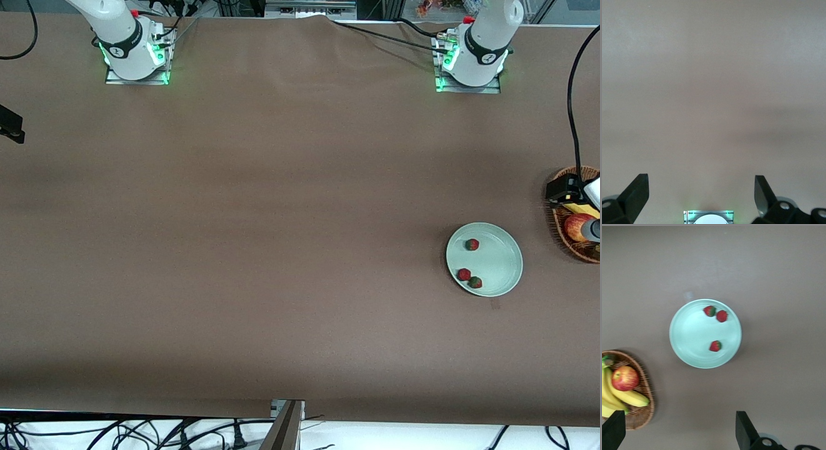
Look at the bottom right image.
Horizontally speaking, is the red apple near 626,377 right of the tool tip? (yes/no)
no
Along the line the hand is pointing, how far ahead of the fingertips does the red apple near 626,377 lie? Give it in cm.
36.7 centimeters
